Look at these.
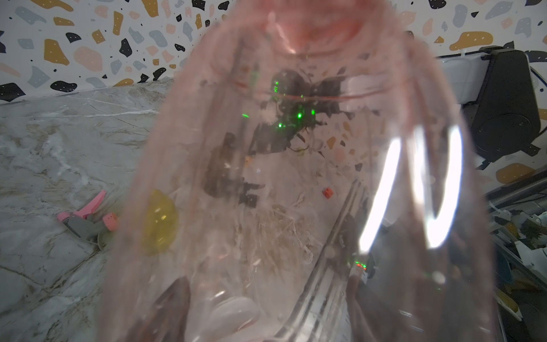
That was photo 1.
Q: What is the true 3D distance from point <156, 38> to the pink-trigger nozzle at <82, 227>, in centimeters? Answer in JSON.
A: {"estimate_cm": 53.1}
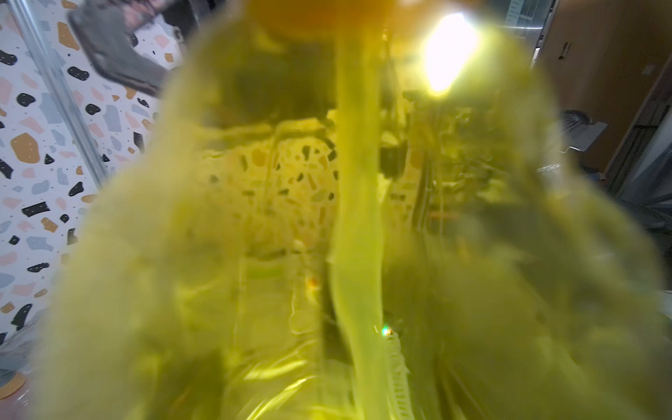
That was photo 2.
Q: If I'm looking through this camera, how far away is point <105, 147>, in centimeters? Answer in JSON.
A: {"estimate_cm": 74.2}
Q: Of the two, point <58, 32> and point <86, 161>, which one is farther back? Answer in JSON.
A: {"estimate": "point <86, 161>"}
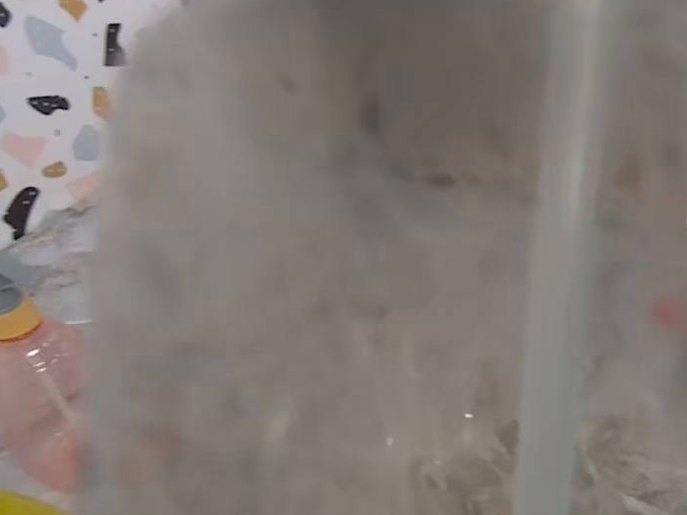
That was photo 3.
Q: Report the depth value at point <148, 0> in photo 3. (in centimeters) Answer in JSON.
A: {"estimate_cm": 95.7}
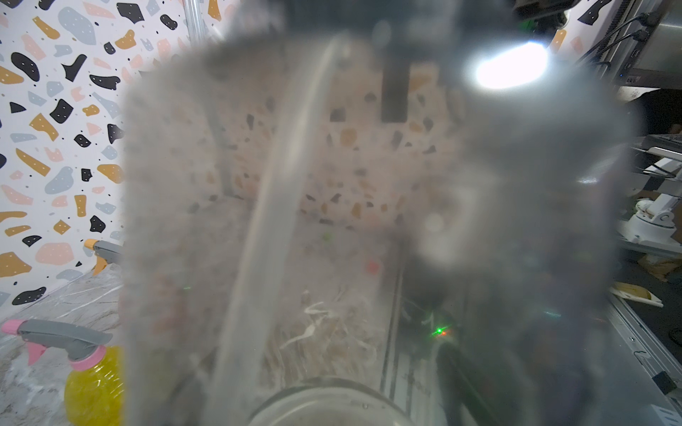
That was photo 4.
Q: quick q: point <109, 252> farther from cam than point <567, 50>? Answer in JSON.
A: {"estimate": false}
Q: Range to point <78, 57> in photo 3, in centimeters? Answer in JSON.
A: {"estimate_cm": 89.3}
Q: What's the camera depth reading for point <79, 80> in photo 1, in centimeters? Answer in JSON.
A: {"estimate_cm": 48.5}
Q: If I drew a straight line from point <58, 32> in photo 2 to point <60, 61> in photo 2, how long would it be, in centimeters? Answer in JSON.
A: {"estimate_cm": 6.6}
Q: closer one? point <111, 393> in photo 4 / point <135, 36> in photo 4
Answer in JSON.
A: {"estimate": "point <111, 393> in photo 4"}
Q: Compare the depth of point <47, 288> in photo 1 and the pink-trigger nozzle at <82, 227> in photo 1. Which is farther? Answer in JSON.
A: {"estimate": "pink-trigger nozzle at <82, 227> in photo 1"}
